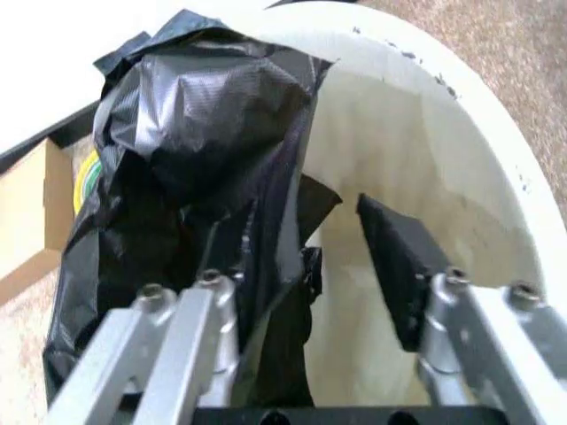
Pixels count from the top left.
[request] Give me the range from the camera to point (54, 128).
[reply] Point (54, 128) sits about 62.6 cm away.
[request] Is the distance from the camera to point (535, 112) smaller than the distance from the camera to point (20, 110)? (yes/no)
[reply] Yes.
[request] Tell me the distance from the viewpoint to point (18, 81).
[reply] About 52.3 cm.
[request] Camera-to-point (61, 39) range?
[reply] Around 47.2 cm.
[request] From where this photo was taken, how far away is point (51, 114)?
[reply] 59.5 cm, roughly.
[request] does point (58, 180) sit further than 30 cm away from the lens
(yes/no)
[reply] Yes.
